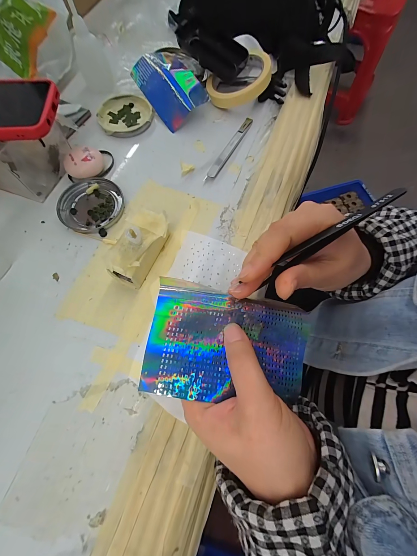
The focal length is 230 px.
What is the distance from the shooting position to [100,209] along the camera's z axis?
11.46 inches

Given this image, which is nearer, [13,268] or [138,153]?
[13,268]

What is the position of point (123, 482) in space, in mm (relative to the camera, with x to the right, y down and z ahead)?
(-72, 173, 195)

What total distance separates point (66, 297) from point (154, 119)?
286 mm

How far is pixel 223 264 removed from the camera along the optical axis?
0.267m

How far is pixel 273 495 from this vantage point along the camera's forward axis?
0.130 metres

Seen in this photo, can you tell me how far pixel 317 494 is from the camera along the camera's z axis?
12.1 cm

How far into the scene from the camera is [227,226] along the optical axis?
0.942 ft

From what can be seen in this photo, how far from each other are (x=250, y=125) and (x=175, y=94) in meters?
0.118

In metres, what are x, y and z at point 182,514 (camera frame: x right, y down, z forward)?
(-0.021, 0.189, 0.185)

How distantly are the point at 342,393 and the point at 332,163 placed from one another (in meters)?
1.836

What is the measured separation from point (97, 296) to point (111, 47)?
465mm

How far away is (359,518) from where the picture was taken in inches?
5.18

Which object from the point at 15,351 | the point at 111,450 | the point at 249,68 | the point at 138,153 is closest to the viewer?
the point at 111,450

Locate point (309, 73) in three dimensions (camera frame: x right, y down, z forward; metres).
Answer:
(0.171, -0.344, 0.389)

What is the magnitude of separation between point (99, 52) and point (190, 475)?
540mm

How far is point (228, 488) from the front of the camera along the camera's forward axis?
14.6 centimetres

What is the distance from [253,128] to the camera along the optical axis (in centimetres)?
34.8

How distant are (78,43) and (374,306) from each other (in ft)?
1.649

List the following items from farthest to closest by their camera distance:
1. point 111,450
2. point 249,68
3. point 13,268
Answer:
1. point 249,68
2. point 13,268
3. point 111,450

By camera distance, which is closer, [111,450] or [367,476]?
[367,476]

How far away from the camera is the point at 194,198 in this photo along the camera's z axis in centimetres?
30.2
